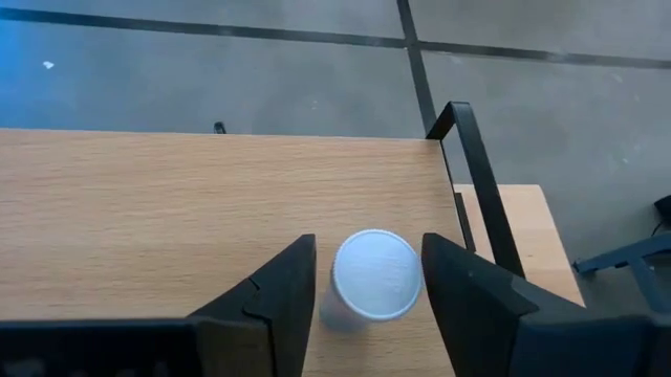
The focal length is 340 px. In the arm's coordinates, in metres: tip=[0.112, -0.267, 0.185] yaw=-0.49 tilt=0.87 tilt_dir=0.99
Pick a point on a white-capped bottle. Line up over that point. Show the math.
White-capped bottle: at (376, 274)
Where the gripper would land: (375, 246)
Error right in the picture ≈ -0.002 m
Error up in the picture ≈ -0.013 m
Picture right, in the arm's axes = (cos(yaw), sin(yaw)) = (cos(-0.49), sin(-0.49)) = (0.882, -0.471)
Picture up, in the arm's axes = (-sin(yaw), cos(yaw)) = (0.471, 0.882)
Move = error right × picture right + error up × picture up = -0.002 × (0.882, -0.471) + (-0.013) × (0.471, 0.882) = (-0.008, -0.011) m
New position = tip + move = (0.112, -0.267) + (-0.008, -0.011) = (0.104, -0.278) m
Length of the move = √((-0.008)² + (-0.011)²) = 0.014 m
Already lined up (within 0.02 m)? 0.014 < 0.02, so yes
